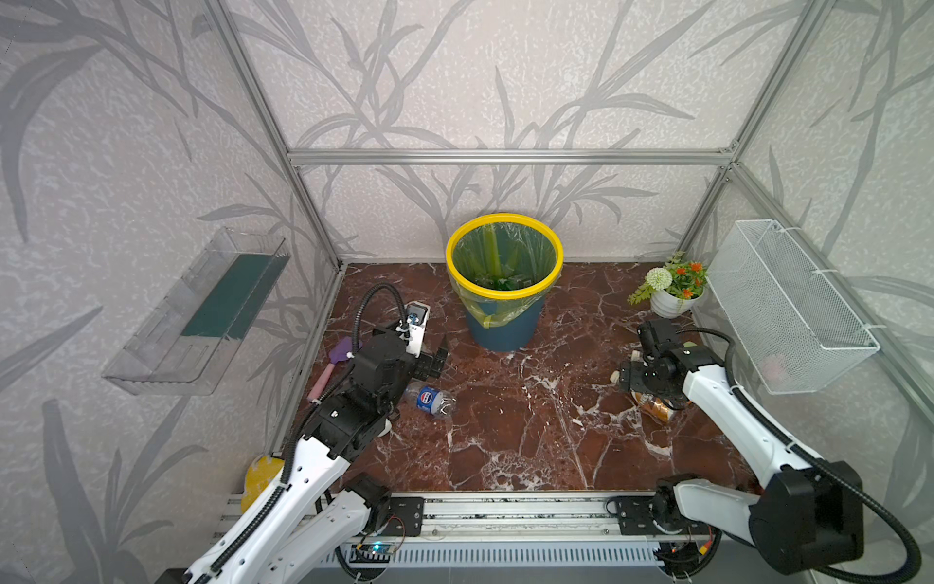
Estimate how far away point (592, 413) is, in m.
0.900
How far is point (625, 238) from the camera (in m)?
1.234
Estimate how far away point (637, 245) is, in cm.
125.3
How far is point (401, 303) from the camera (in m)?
0.571
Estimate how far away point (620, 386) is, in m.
0.790
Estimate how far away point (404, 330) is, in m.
0.575
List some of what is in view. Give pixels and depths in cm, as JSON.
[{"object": "blue bin yellow rim", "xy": [501, 266], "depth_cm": 103.6}, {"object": "aluminium frame crossbar", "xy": [322, 155], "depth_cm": 97.3}, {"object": "green plastic bin liner", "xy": [503, 256], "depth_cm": 100.9}, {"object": "potted artificial flower plant", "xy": [671, 288], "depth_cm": 99.9}]
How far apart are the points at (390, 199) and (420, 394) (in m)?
0.594
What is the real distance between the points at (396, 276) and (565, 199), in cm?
60.5
